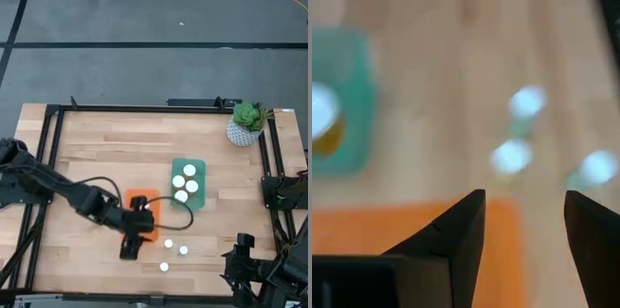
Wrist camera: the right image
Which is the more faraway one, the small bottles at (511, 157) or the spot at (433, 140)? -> The spot at (433, 140)
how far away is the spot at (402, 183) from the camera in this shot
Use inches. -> Approx. 11.1 inches
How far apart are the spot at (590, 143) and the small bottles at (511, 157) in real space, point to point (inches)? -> Approx. 4.9 inches
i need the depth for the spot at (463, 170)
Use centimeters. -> Approx. 28.6 centimeters
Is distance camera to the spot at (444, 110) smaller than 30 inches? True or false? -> True
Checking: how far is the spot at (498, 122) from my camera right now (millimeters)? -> Approx. 305 millimeters
